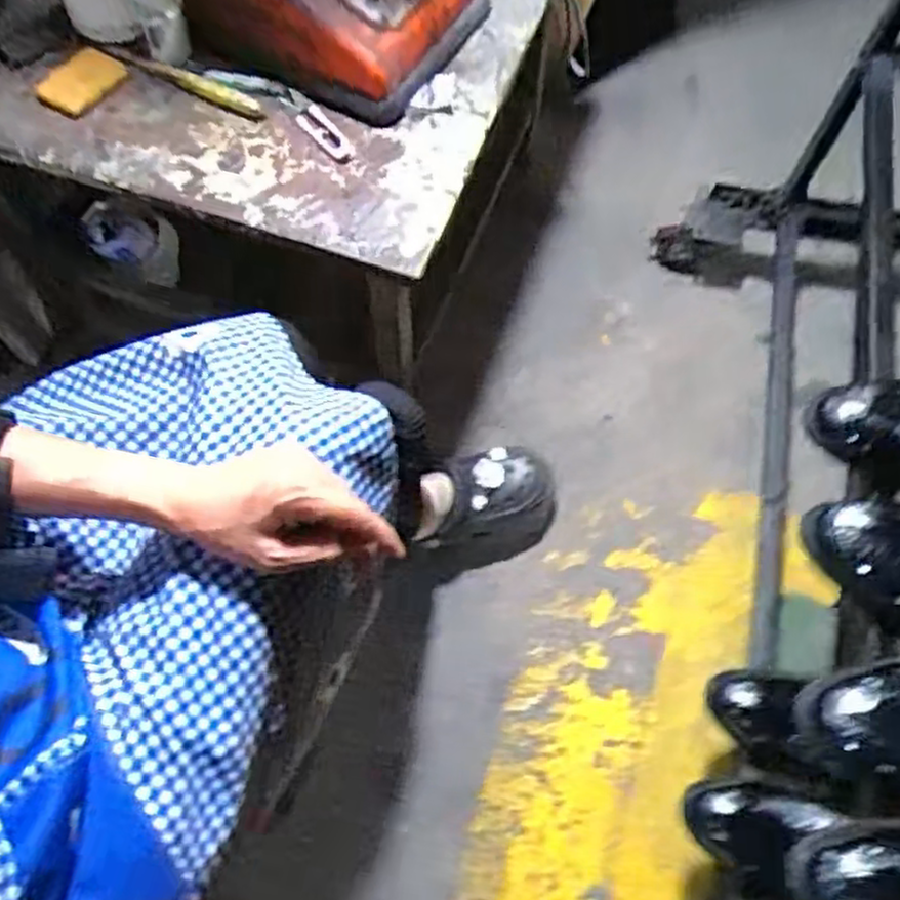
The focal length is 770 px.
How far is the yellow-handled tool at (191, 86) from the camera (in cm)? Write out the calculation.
Edge pixels: (100, 45), (265, 118)
Physical span across the line of sight ≈ 16.7 cm
Span in the image = √((265 − 100)² + (118 − 45)²) = 180 px
Distance from the camera = focal length × physical span ÷ span in the image = 770 × 16.7 ÷ 180 = 71.4 cm
